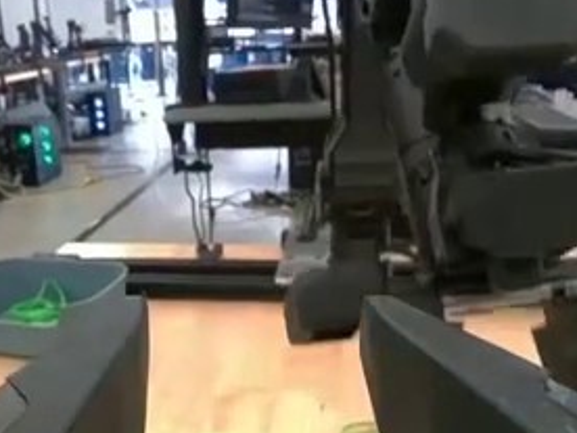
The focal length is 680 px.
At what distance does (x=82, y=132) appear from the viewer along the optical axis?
5.339 m

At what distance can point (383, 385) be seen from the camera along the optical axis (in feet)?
0.334

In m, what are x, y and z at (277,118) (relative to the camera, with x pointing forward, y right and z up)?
(1.031, -0.020, 0.148)

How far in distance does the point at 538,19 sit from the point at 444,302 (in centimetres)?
12.0

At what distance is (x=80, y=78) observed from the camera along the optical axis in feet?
17.053

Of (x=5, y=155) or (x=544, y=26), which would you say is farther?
(x=5, y=155)

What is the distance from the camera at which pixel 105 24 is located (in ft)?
16.881

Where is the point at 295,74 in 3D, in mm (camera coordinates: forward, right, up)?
(1075, 8, 223)

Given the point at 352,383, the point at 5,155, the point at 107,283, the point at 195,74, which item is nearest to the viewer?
the point at 352,383

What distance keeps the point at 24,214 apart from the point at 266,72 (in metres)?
3.545

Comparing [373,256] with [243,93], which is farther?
[243,93]

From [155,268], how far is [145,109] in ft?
16.136

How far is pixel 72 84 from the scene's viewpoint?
5.173 metres

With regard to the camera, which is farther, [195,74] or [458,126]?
[195,74]

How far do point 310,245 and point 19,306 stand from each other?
1.063 ft

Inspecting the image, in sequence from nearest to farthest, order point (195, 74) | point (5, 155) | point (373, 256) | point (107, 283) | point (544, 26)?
point (544, 26)
point (107, 283)
point (373, 256)
point (195, 74)
point (5, 155)

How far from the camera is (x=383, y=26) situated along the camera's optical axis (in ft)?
1.103

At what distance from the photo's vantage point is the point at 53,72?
16.291 ft

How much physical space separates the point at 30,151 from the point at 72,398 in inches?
203.10

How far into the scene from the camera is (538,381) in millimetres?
80

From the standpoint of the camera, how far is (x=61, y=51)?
4925 mm

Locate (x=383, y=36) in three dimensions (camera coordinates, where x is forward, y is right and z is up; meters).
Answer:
(0.342, 0.045, 0.088)
